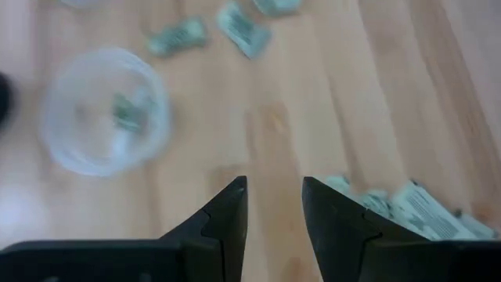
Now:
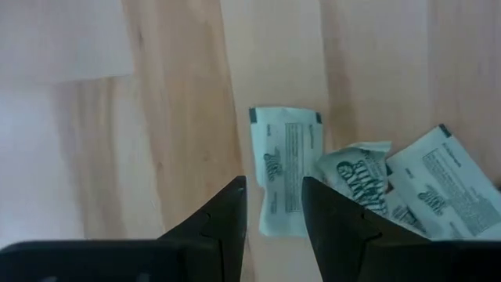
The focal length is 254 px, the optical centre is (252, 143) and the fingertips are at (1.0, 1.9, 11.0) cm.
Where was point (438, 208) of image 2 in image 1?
[421, 227]
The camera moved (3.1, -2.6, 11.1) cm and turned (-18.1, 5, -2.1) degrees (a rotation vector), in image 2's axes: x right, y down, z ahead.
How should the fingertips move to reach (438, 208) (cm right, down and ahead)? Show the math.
Match in image 1: (421, 227)
Lens distortion: small
Corrected for the turn = (421, 227) rotated by (18.1, -5, 2.1) degrees = (382, 147)
Disparity in y = 147 - 208 = -61 px
Pixels from centre = 147 - 143 = 4 px
Depth = (focal length × move down - pixels from centre × move ahead) / disparity = (254 × (-2.6) - 4 × 11.1) / (-61) = (-660.4 - 44.4) / (-61) = -704.8 / (-61) = 11.6 cm
Right of the camera = (x - centre x) × depth / focal length = (438 - 252) × 11.6 / 254 = 8.5 cm
Down from the camera = (y - centre y) × depth / focal length = (208 - 143) × 11.6 / 254 = 3.0 cm
Offset = (right, down, depth) - fingertips = (8.5, 3.0, 11.6) - (1.0, 1.9, 11.0) = (7.5, 1.1, 0.6) cm
Between the fingers? no
